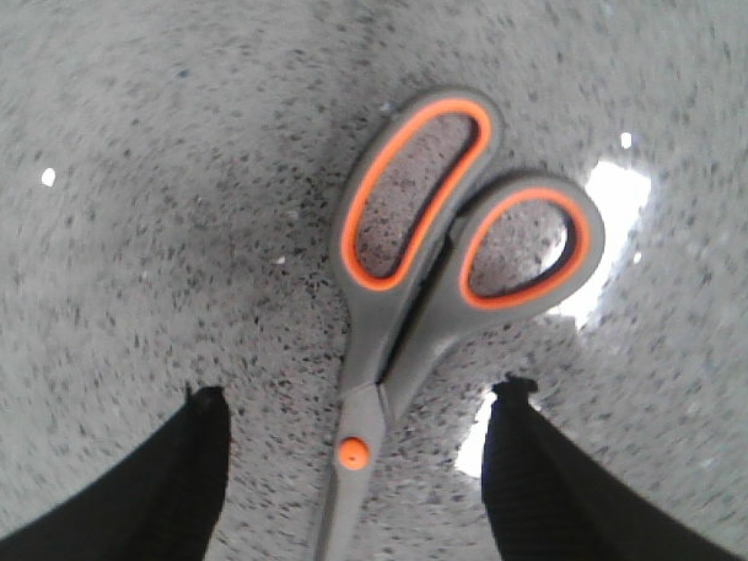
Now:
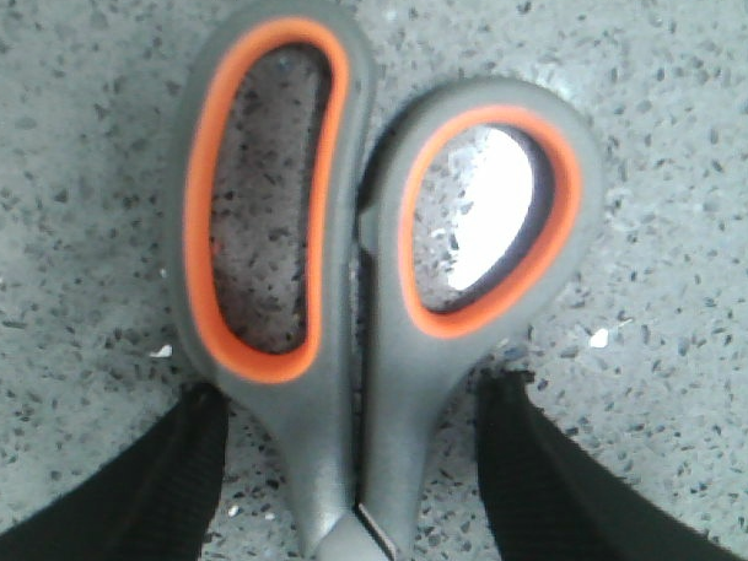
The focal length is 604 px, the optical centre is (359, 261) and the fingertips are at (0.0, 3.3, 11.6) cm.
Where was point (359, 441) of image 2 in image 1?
[392, 345]
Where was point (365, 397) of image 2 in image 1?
[411, 318]
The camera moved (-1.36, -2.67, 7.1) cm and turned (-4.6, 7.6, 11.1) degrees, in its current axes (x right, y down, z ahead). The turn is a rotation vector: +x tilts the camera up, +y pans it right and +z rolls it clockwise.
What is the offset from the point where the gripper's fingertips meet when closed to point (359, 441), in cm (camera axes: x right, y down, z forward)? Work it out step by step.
Same point in image 1: (392, 345)
Lens distortion: small
Without the rotation = (392, 345) rotated by (4.6, -7.6, -11.1) degrees = (323, 296)
Disparity in y = 296 − 441 = -145 px
Pixels from centre = 296 − 261 = 35 px
Depth = (focal length × move down − pixels from centre × move ahead) ÷ disparity = (604 × (-2.67) − 35 × 7.1) ÷ (-145) = (-1612.68 − 248.5) ÷ (-145) = -1861.18 ÷ (-145) = 12.8 cm
Right of the camera = (x − centre x) × depth ÷ focal length = (359 − 359) × 12.8 ÷ 604 = 0.0 cm
Down from the camera = (y − centre y) × depth ÷ focal length = (441 − 261) × 12.8 ÷ 604 = 3.8 cm
Offset = (right, down, depth) − fingertips = (0.0, 3.8, 12.8) − (0.0, 3.3, 11.6) = (0.0, 0.5, 1.2) cm
Is that point where the fingertips would close? maybe
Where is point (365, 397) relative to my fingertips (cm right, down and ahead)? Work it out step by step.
Same point in image 1: (411, 318)
Lens distortion: small
Without the rotation = (411, 318) rotated by (4.6, -7.6, -11.1) degrees = (336, 266)
Disparity in y = 266 − 397 = -131 px
Pixels from centre = 266 − 261 = 5 px
Depth = (focal length × move down − pixels from centre × move ahead) ÷ disparity = (604 × (-2.67) − 5 × 7.1) ÷ (-131) = (-1612.68 − 35.5) ÷ (-131) = -1648.18 ÷ (-131) = 12.6 cm
Right of the camera = (x − centre x) × depth ÷ focal length = (365 − 359) × 12.6 ÷ 604 = 0.1 cm
Down from the camera = (y − centre y) × depth ÷ focal length = (397 − 261) × 12.6 ÷ 604 = 2.8 cm
Offset = (right, down, depth) − fingertips = (0.1, 2.8, 12.6) − (0.0, 3.3, 11.6) = (0.1, -0.5, 1.0) cm
Is that point where the fingertips would close? maybe
